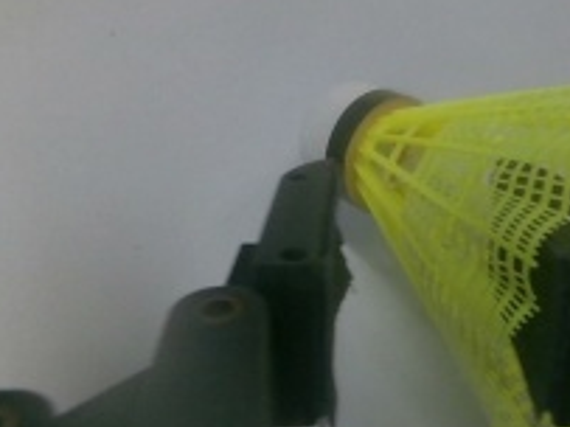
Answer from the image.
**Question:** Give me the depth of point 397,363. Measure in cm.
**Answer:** I'd estimate 12.4 cm.

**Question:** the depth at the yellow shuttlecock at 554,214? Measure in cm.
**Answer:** The camera is 7.9 cm from the yellow shuttlecock at 554,214.

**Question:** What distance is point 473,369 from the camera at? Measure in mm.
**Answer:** Close to 115 mm.

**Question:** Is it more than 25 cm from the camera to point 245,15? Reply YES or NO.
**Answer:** NO.

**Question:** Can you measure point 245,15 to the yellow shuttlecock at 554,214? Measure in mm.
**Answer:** Approximately 132 mm.

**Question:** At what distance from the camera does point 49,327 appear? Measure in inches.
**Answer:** About 6.0 in from the camera.

